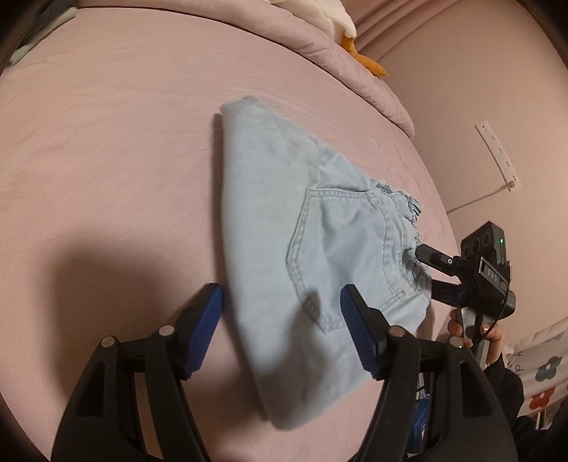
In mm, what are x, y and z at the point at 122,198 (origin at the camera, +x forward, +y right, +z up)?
(88, -83, 17)

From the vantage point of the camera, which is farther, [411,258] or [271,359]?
[411,258]

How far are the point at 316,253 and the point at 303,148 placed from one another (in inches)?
3.01

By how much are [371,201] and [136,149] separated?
18.6cm

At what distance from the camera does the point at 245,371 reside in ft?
0.307

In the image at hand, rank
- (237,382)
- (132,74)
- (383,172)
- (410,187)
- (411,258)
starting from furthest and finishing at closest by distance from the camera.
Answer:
(410,187) → (383,172) → (411,258) → (132,74) → (237,382)

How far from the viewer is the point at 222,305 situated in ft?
0.331

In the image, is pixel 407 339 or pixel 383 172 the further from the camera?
pixel 383 172

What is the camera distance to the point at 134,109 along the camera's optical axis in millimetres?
112

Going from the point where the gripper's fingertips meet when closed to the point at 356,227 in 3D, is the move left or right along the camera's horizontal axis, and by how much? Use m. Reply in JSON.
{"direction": "right", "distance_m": 0.054}

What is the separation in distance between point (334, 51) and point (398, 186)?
0.386 m

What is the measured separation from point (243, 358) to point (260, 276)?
45 millimetres

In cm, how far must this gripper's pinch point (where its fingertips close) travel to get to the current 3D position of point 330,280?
2.9

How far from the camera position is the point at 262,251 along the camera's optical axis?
0.112m

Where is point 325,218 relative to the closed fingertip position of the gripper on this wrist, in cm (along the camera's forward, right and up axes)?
(1.4, 2.8, 4.3)

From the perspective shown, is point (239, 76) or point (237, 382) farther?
point (239, 76)

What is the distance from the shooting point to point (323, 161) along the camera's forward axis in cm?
16.0

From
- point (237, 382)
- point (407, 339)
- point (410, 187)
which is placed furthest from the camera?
point (410, 187)

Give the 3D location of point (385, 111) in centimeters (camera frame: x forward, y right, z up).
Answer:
(60.9, 35.1, 41.5)

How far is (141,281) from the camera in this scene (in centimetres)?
8.3

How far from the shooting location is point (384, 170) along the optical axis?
1.155 ft

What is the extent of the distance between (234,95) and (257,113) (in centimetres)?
7.8

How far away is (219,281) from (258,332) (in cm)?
3.3

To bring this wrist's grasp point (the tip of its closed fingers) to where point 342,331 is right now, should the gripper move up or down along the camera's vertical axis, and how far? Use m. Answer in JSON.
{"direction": "down", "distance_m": 0.026}

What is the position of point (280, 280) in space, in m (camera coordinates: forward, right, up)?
(0.111, -0.002, -0.026)

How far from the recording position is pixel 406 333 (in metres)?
0.067

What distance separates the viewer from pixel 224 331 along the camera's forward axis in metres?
0.098
